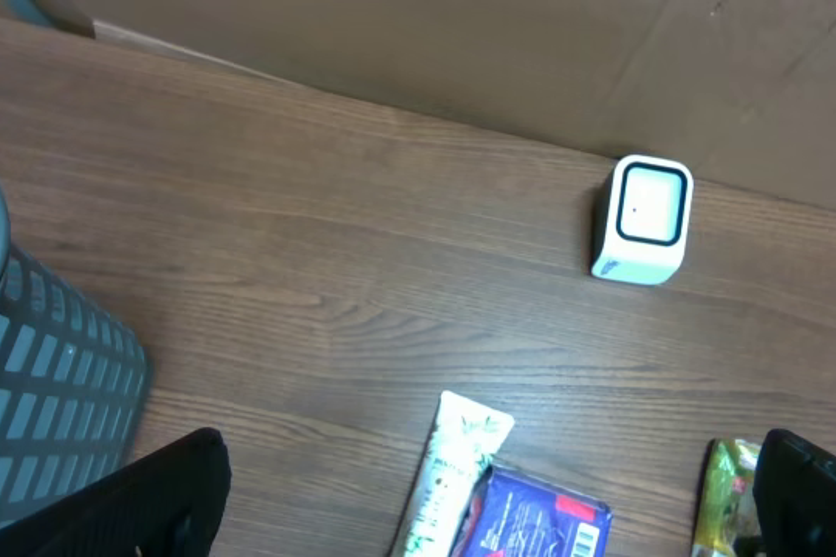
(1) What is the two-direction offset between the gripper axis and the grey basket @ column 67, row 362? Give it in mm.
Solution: 279 mm left / 125 mm down
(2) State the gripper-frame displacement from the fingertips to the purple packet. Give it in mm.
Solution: 42 mm right / 309 mm down / 230 mm forward
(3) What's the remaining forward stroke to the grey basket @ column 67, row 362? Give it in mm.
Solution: about 203 mm
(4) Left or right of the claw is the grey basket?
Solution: left
